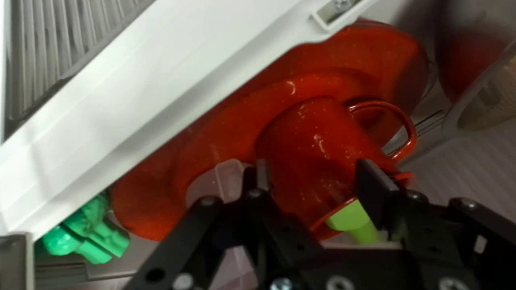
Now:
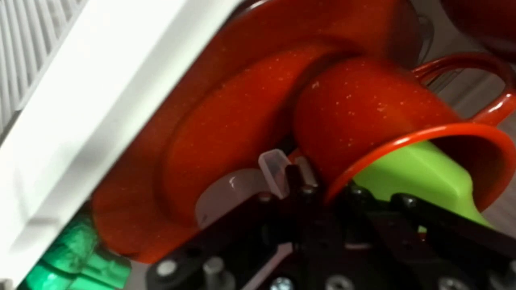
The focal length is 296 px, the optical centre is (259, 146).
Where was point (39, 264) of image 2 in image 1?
[58, 224]
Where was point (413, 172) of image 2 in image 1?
hidden
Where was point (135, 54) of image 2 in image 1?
[193, 70]
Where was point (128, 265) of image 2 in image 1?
[128, 237]
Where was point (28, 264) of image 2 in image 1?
[50, 223]
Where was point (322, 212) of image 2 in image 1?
on the gripper
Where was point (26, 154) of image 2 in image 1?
[65, 125]
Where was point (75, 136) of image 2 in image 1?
[122, 124]
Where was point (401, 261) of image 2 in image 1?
on the gripper
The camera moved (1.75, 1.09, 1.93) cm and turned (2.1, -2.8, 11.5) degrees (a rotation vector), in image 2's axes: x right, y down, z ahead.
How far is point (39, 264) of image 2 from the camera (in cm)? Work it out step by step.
In image 1: (58, 224)
Lens distortion: small
With the camera's turn undone = (58, 224) rotated by (-2.1, 2.8, -11.5) degrees = (96, 270)
Disparity in x = 96 - 39 = 57 px
Pixels from centre = 96 - 259 = -163 px
Depth = (focal length * move right - pixels from centre * move ahead) / disparity = (296 * 1.75 - (-163) * 1.93) / 57 = (518 - (-314.59)) / 57 = 832.59 / 57 = 14.6 cm
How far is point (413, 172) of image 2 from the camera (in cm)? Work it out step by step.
In image 1: hidden, so can't triangulate
Estimated depth: about 14.0 cm
